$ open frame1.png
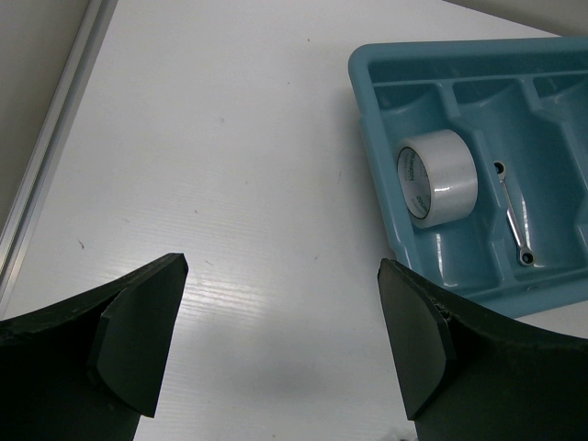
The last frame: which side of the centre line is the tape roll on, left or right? Right
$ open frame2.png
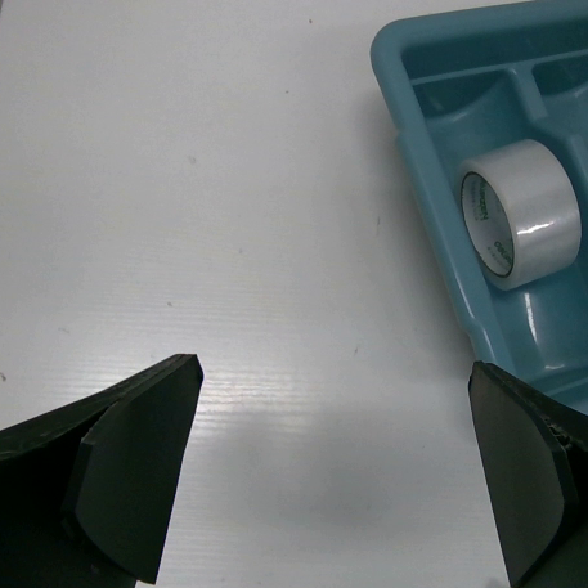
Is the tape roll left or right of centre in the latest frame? Right
